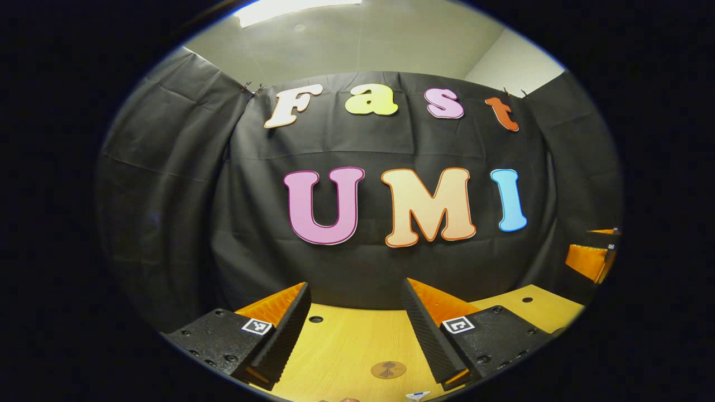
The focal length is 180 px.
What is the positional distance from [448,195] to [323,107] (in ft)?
2.43

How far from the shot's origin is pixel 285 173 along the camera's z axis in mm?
692

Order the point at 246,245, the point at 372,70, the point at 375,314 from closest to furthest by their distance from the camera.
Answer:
the point at 375,314 → the point at 246,245 → the point at 372,70

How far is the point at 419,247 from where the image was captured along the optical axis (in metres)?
0.60

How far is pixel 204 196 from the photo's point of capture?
23.91 inches

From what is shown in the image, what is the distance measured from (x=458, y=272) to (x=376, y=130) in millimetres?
733

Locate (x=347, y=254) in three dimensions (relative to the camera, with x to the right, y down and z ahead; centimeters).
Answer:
(-3.6, 21.2, 63.3)

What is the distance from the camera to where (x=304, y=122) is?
75.3cm

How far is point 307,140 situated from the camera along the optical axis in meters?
0.72

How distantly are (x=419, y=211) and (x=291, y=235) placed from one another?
1.598 ft

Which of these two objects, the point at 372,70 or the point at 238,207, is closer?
the point at 238,207

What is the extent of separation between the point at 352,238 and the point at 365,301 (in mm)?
307

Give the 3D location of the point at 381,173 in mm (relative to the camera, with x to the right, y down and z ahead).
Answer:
(90, -128, 651)

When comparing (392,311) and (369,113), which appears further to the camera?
(369,113)

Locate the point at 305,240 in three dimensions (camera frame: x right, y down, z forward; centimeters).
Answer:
(-19.8, 15.8, 64.4)

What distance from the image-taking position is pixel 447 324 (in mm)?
63

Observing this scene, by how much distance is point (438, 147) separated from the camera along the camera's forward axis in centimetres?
64.6

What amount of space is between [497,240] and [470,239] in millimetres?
142

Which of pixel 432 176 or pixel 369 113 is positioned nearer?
pixel 432 176

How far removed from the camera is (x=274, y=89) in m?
0.88

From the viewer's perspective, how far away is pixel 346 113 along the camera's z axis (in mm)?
733

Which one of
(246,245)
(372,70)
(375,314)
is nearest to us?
(375,314)

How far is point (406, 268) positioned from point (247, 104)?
1.42 meters
